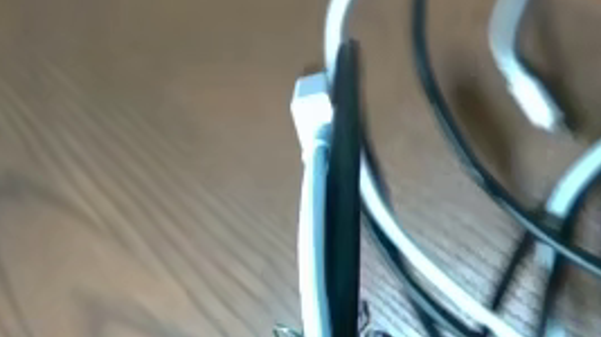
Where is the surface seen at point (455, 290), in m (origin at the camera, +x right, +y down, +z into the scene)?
(0.054, 0.042, 0.251)

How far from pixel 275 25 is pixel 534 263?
145mm

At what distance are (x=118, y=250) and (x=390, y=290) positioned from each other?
14.5 centimetres

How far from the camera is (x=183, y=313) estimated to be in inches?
12.64

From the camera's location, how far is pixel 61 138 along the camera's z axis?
381mm

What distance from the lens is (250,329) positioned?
0.982ft

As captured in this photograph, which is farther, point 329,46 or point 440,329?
point 329,46

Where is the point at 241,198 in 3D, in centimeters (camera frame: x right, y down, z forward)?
(-2.4, 1.3, 30.9)

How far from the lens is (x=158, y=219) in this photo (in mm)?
336

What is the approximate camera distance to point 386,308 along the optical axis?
0.868 ft

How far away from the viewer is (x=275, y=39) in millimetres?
307

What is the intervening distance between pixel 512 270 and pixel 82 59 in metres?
0.24

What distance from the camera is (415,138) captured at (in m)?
0.27

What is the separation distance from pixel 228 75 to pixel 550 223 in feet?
0.50

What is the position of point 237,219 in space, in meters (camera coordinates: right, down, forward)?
(-0.026, 0.021, 0.310)

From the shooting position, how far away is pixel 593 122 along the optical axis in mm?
230

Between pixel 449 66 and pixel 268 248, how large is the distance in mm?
103

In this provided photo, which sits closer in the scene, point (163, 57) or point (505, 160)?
point (505, 160)

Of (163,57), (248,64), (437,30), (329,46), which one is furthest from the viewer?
(163,57)

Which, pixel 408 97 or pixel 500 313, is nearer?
pixel 500 313

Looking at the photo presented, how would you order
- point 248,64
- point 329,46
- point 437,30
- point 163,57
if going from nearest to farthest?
point 437,30 → point 329,46 → point 248,64 → point 163,57

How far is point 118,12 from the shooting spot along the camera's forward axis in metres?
0.36

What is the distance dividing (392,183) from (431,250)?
29mm
